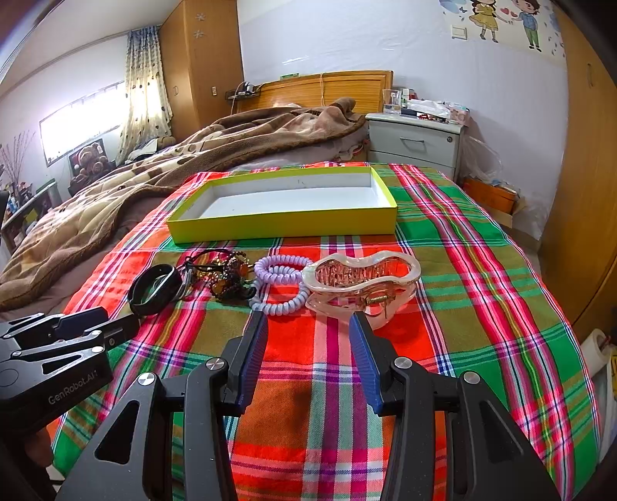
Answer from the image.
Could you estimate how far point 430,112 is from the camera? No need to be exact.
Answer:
Approx. 80 cm.
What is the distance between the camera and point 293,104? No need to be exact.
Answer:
Approx. 141 cm.
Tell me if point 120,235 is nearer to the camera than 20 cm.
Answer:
No.
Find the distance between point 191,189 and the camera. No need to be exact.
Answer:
Approx. 44 cm.
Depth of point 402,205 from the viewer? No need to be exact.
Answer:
Approx. 32 cm.
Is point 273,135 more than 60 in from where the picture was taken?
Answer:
No.
